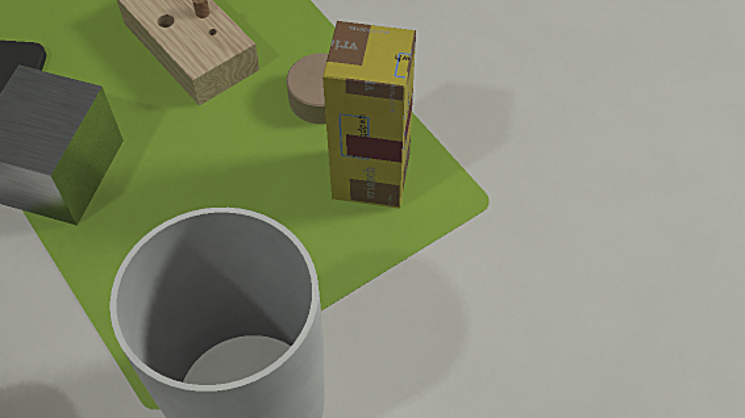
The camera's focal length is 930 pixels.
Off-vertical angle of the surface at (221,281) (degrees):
2
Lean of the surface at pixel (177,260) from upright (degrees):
1
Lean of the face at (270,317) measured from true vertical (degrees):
3
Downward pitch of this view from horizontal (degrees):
57
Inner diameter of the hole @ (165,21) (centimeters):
1.3
